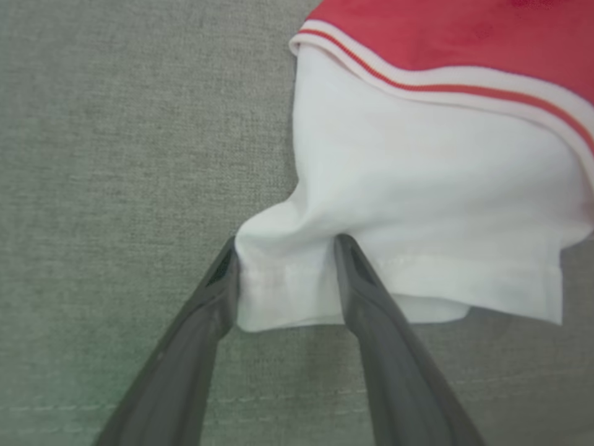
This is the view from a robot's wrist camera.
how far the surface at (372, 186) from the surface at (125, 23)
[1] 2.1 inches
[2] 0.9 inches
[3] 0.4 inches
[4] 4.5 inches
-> 4
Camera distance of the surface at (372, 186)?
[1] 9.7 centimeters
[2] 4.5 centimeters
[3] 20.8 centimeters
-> 1
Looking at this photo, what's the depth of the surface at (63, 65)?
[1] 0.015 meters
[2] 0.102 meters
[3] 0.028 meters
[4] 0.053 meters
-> 2
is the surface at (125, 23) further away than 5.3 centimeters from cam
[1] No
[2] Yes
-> 2
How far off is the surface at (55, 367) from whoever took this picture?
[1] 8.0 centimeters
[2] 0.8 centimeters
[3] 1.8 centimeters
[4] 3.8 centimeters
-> 1
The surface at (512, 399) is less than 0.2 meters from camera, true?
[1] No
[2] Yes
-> 2
